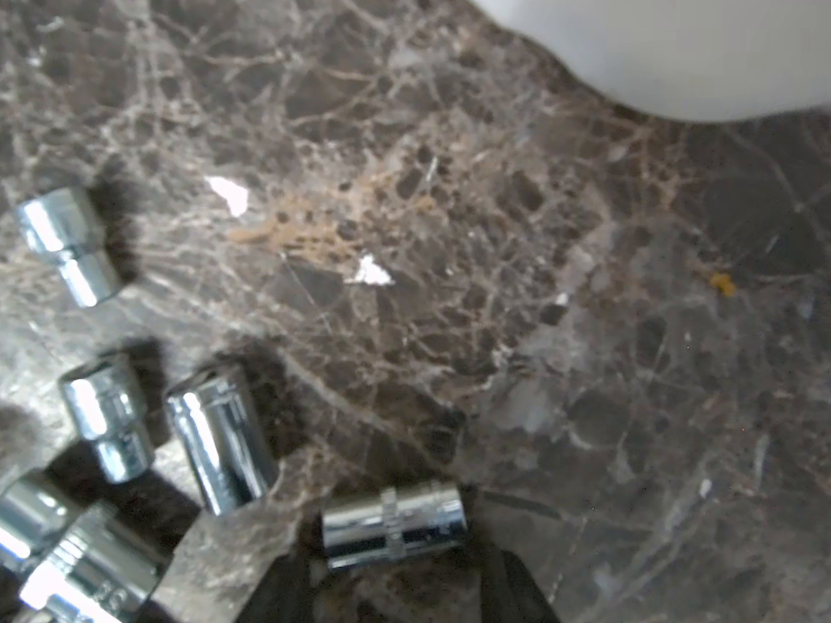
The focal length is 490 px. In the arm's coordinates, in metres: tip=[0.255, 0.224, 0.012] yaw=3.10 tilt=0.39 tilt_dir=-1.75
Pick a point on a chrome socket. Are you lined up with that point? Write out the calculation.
Chrome socket: pixel (399, 523)
Where the gripper would land: (392, 560)
Offset right in the picture ≈ 0.001 m
Offset up in the picture ≈ 0.010 m
Picture right, in the arm's axes = (cos(yaw), sin(yaw)) = (cos(3.10), sin(3.10)) = (-0.999, 0.042)
Picture up, in the arm's axes = (-sin(yaw), cos(yaw)) = (-0.042, -0.999)
Move = offset right · picture right + offset up · picture up = 0.001 · (-0.999, 0.042) + 0.010 · (-0.042, -0.999) = (-0.001, -0.010) m
New position = tip + move = (0.255, 0.224) + (-0.001, -0.010) = (0.254, 0.214) m
Length of the move = √((-0.001)² + (-0.010)²) = 0.010 m
Lined up (within 0.02 m)? 0.010 < 0.02, so yes
